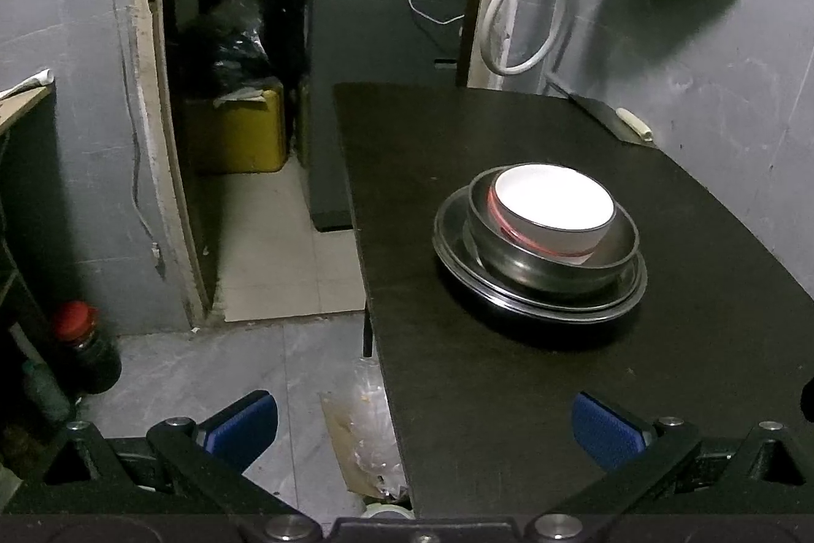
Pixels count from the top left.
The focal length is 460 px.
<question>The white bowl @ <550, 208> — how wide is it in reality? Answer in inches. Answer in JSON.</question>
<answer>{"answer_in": 3.4}</answer>
